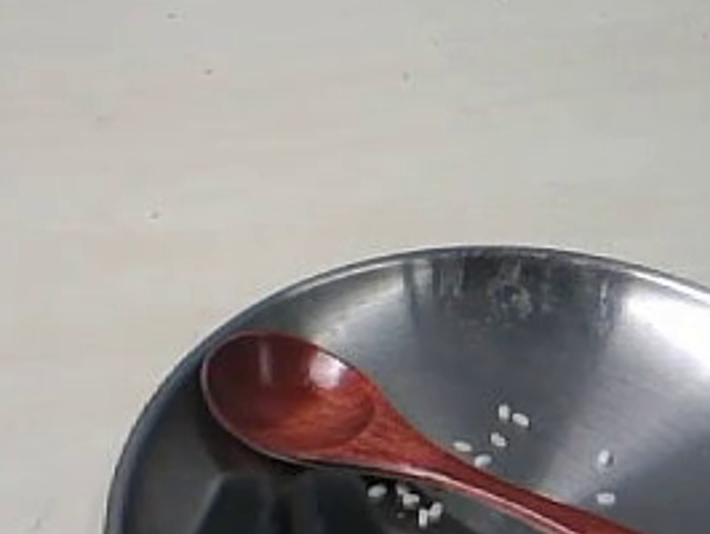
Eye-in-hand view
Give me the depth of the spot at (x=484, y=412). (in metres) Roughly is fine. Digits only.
0.36
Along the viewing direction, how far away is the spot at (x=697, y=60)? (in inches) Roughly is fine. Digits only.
21
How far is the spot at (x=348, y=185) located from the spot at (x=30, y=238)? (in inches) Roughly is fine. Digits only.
4
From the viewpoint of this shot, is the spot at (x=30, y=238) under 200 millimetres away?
no
